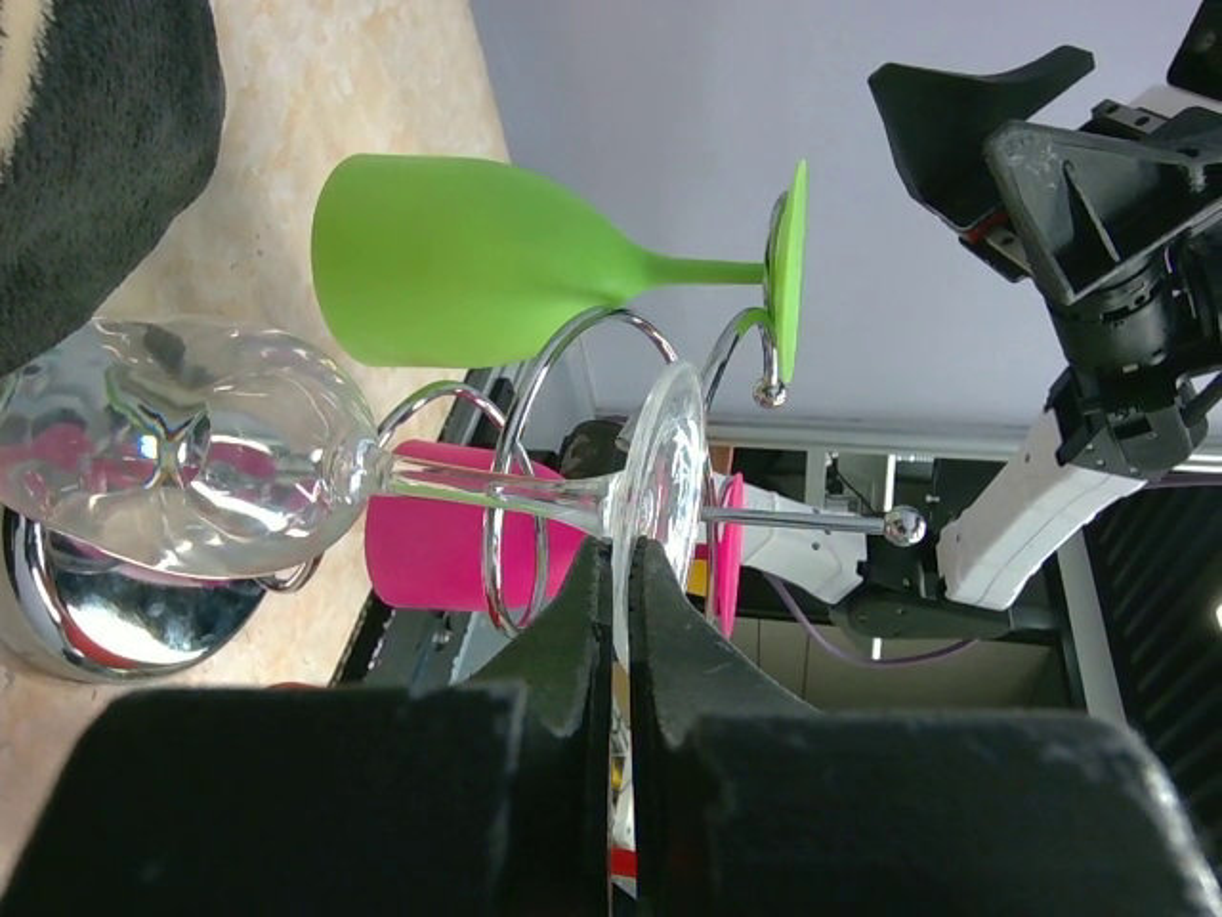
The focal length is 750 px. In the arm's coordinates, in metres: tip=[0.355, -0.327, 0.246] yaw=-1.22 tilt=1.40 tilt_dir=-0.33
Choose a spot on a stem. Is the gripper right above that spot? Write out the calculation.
Stem: at (516, 497)
Where the gripper would land: left of the image
Error right in the image: about 0.047 m
Error up in the image: about 0.008 m
Image right, in the arm's axes = (cos(yaw), sin(yaw)) = (cos(-1.22), sin(-1.22)) = (0.344, -0.939)
Image up, in the arm's axes = (-sin(yaw), cos(yaw)) = (0.939, 0.344)
Move = error right * image right + error up * image up = 0.047 * (0.344, -0.939) + 0.008 * (0.939, 0.344) = (0.024, -0.041) m
Goal = tip + move = (0.355, -0.327) + (0.024, -0.041) = (0.379, -0.368) m
Length of the move = sqrt(0.024^2 + (-0.041)^2) = 0.048 m
Lined up (within 0.02 m)? 0.048 >= 0.02, so no
